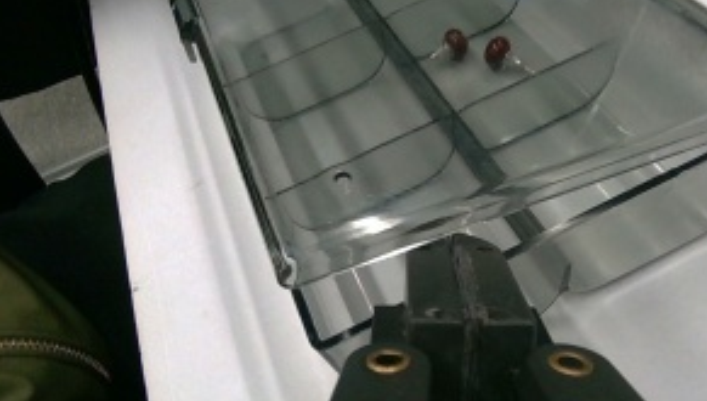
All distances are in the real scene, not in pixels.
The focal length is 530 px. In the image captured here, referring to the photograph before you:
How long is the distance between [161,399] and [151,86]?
0.153 meters

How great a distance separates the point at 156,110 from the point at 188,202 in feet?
0.202

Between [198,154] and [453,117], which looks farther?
[198,154]

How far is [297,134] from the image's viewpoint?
20.9cm

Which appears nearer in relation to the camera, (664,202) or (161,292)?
(664,202)

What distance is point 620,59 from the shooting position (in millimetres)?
167

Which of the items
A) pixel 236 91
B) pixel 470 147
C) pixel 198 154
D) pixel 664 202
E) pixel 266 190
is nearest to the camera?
pixel 664 202

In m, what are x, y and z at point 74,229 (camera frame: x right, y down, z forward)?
(-0.153, 0.017, 0.303)

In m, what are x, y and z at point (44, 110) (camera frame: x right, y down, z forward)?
(-0.783, -0.226, 1.427)

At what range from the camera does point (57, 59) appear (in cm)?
116.3

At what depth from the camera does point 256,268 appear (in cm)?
17.9

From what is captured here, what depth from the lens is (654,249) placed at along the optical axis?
0.449 ft

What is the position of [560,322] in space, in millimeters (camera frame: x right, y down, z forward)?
(58, 34, 141)

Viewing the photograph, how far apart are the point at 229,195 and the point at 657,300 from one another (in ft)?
0.483

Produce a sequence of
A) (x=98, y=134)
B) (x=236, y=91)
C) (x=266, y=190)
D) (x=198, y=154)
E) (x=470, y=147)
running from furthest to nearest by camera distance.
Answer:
(x=98, y=134)
(x=198, y=154)
(x=236, y=91)
(x=470, y=147)
(x=266, y=190)

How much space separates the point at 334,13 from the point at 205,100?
0.071 m

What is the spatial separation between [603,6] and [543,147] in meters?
0.047

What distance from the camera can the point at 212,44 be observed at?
18.3 centimetres

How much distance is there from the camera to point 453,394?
0.073 metres

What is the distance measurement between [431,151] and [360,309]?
0.056 meters

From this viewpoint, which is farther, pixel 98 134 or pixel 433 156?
pixel 98 134

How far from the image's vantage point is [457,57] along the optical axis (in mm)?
210

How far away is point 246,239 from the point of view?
187 mm
